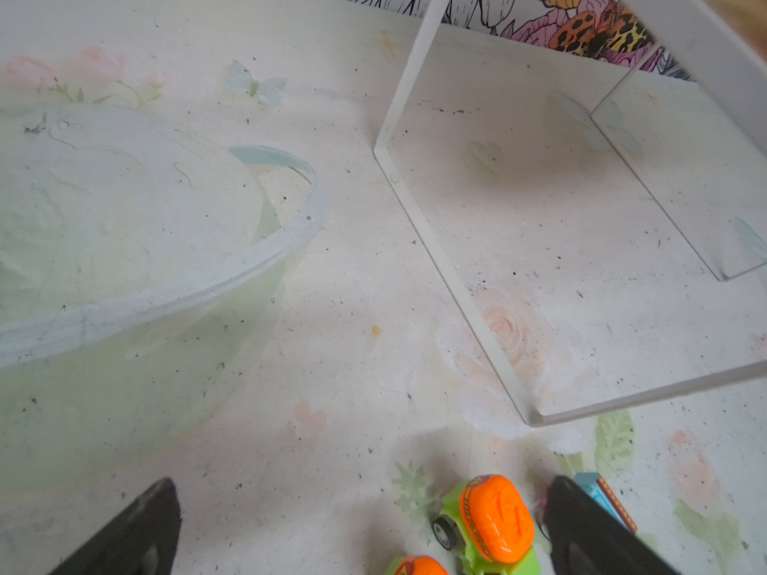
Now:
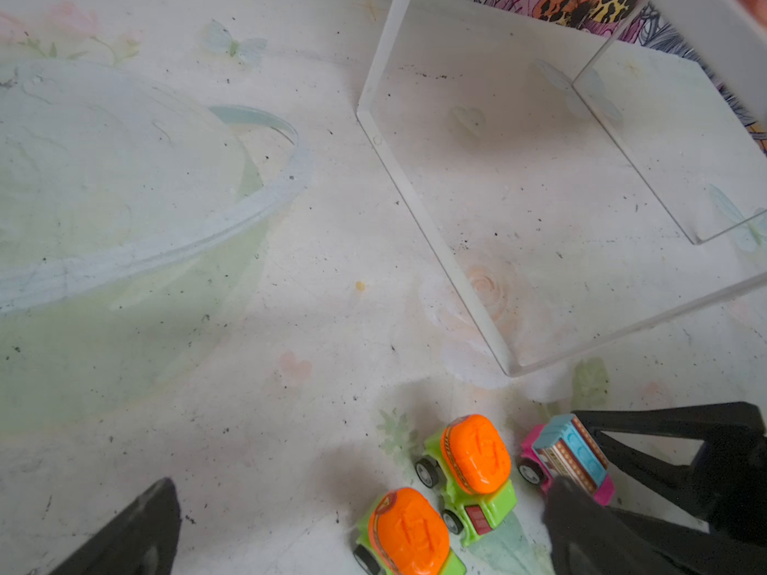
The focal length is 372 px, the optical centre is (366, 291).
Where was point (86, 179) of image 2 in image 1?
[108, 224]
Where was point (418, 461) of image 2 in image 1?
[435, 520]
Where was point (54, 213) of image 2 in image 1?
[75, 259]
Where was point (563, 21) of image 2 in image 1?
[580, 51]
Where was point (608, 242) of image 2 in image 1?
[630, 280]
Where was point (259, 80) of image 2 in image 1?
[279, 120]
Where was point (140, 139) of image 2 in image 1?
[161, 182]
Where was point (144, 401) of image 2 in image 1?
[158, 455]
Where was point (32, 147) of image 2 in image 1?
[56, 193]
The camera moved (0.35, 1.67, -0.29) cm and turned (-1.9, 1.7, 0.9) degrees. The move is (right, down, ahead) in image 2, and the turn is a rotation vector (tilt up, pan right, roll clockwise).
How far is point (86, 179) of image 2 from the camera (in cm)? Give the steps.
Same point in image 1: (108, 224)
Lens distortion: small, but non-square pixels can throw off triangulation
Estimated depth: about 19.1 cm
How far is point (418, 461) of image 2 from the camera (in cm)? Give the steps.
Same point in image 1: (435, 520)
Lens distortion: small, but non-square pixels can throw off triangulation
Estimated depth: about 18.4 cm
